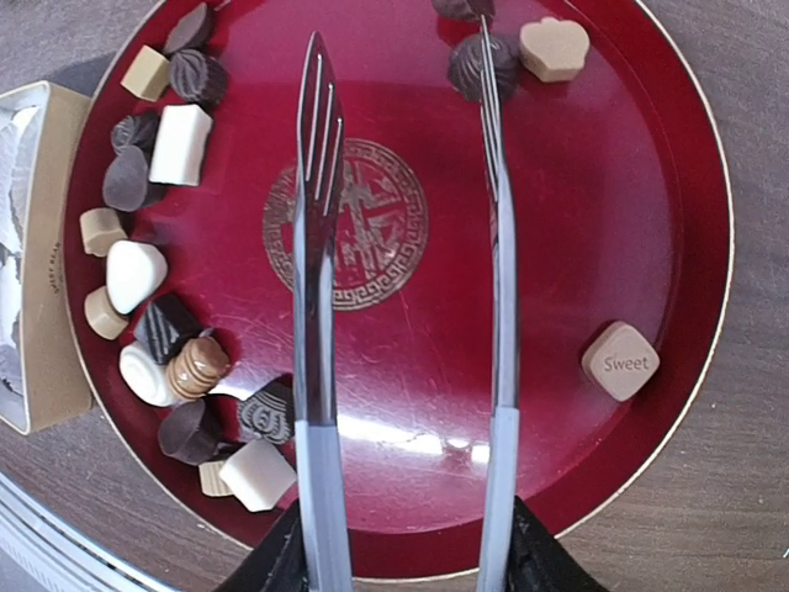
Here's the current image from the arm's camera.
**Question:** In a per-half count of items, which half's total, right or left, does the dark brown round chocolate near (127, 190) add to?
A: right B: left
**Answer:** B

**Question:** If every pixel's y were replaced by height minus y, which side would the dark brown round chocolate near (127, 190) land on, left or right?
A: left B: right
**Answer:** A

